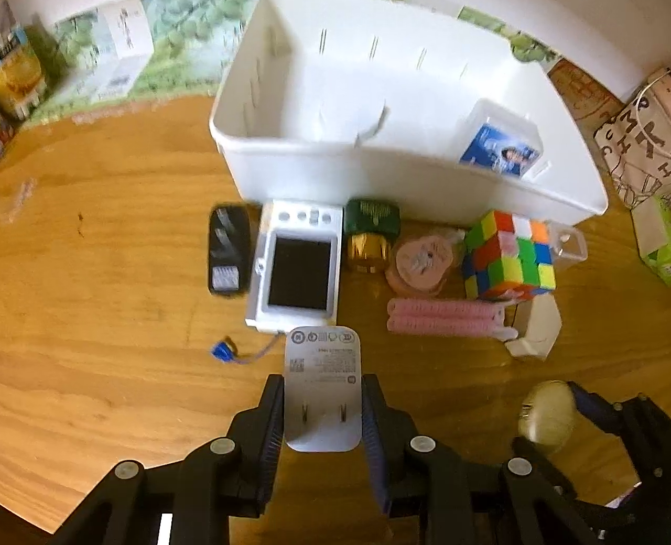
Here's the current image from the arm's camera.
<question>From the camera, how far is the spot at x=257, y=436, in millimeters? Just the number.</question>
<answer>78</answer>
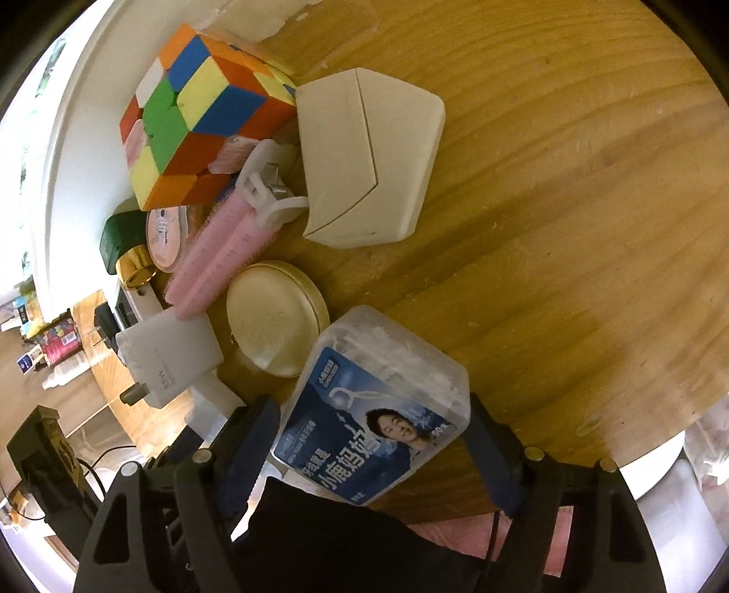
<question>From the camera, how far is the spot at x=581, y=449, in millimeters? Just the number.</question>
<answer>122</answer>
